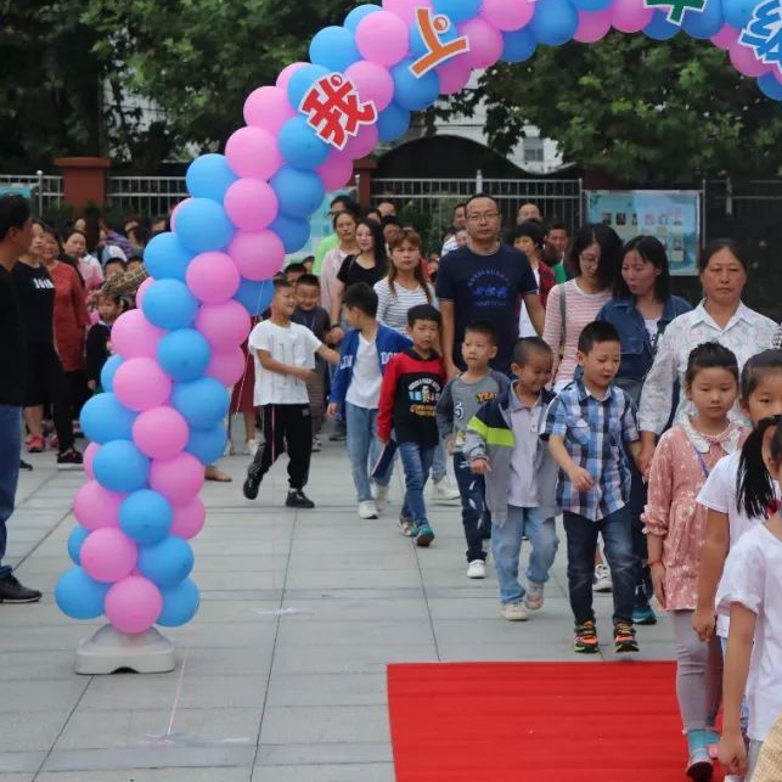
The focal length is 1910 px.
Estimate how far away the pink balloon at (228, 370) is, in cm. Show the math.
Edges: (239, 346), (218, 382)
Real size ≈ 18.3 cm
Apparent size = sqrt((239 - 218)^2 + (382 - 346)^2) = 42 px
Distance from the camera = focal length * real size / apparent size = 1910 * 18.3 / 42 = 832.2 cm
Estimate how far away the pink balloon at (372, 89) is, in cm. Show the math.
Edges: (356, 62), (385, 108)
Real size ≈ 24.7 cm
Apparent size = sqrt((385 - 356)^2 + (108 - 62)^2) = 54 px
Distance from the camera = focal length * real size / apparent size = 1910 * 24.7 / 54 = 873.6 cm
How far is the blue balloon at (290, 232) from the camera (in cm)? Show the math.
Edges: (271, 229), (310, 229)
Real size ≈ 17.9 cm
Apparent size = 310 - 271 = 39 px
Distance from the camera = focal length * real size / apparent size = 1910 * 17.9 / 39 = 876.6 cm
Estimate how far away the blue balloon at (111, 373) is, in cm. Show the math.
Edges: (115, 354), (103, 392)
Real size ≈ 17.5 cm
Apparent size = sqrt((115 - 103)^2 + (392 - 354)^2) = 40 px
Distance from the camera = focal length * real size / apparent size = 1910 * 17.5 / 40 = 835.6 cm
